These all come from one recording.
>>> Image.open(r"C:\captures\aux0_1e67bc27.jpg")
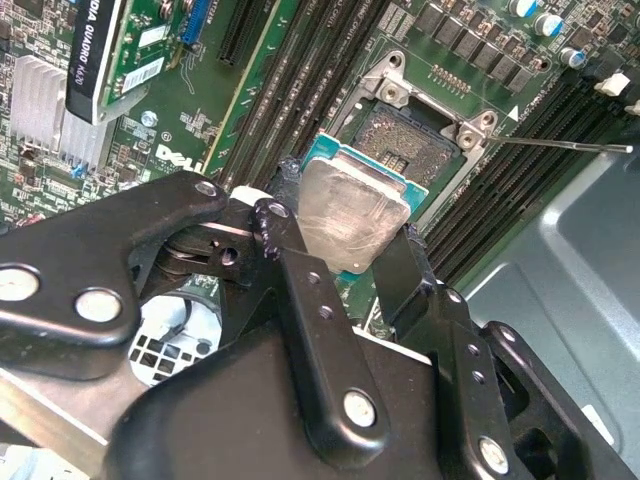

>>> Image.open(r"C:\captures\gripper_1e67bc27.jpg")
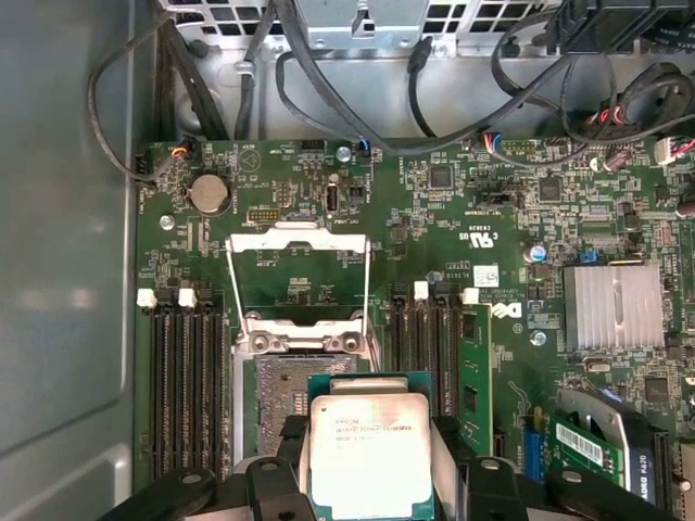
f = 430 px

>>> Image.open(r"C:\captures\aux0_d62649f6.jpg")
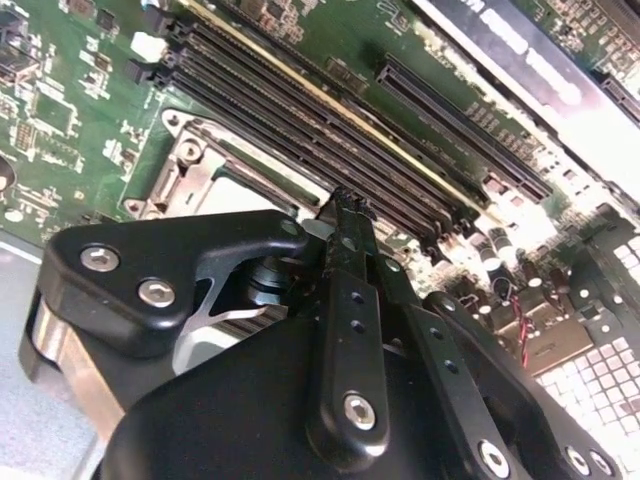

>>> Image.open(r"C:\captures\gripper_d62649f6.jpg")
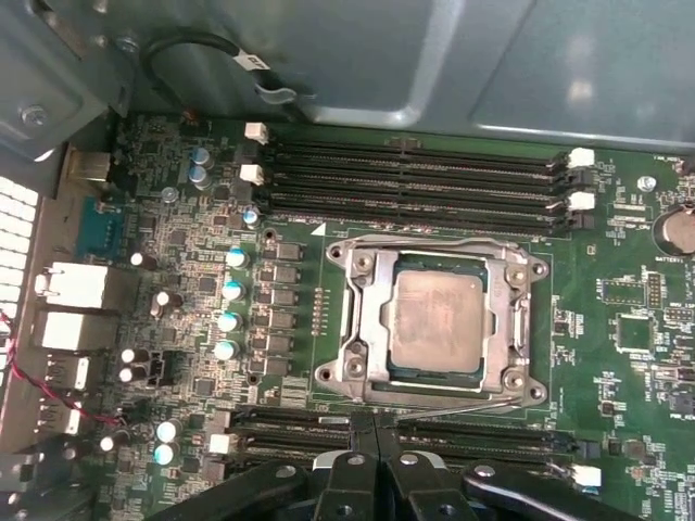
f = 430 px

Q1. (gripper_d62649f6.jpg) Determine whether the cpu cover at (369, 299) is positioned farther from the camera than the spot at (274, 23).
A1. Yes

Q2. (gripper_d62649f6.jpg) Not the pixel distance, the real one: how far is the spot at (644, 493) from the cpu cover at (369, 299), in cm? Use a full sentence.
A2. The estimated distance from the cpu cover at (369, 299) to the spot at (644, 493) is 14.6 cm.

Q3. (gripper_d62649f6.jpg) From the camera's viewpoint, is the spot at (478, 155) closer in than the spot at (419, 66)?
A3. No

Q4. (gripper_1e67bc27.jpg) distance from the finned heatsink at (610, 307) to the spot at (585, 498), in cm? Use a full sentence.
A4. Going straight from the finned heatsink at (610, 307) to the spot at (585, 498) covers 14.5 cm.

